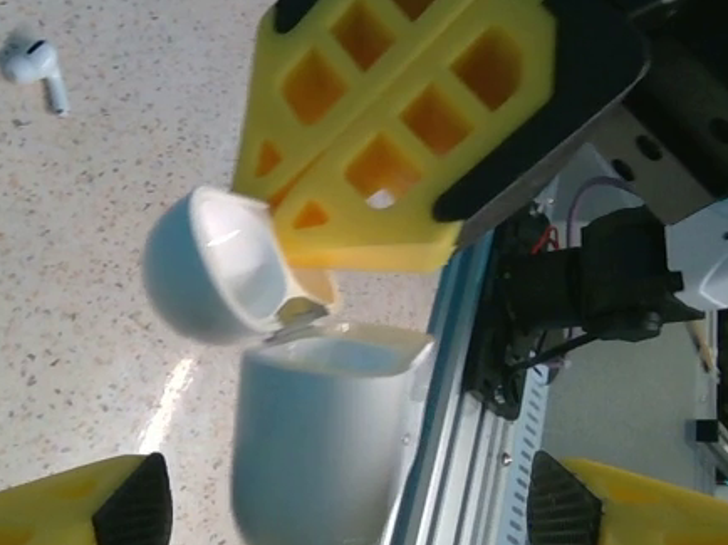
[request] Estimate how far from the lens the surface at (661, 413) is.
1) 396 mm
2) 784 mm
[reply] 2
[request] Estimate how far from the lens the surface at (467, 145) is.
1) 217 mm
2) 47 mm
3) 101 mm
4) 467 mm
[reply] 3
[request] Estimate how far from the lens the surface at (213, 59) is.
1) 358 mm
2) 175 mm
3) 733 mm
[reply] 1
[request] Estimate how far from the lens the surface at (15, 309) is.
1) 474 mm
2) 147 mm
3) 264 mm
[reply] 3
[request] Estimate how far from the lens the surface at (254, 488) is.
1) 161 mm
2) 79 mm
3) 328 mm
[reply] 2
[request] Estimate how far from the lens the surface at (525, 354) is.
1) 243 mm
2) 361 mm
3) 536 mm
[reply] 3
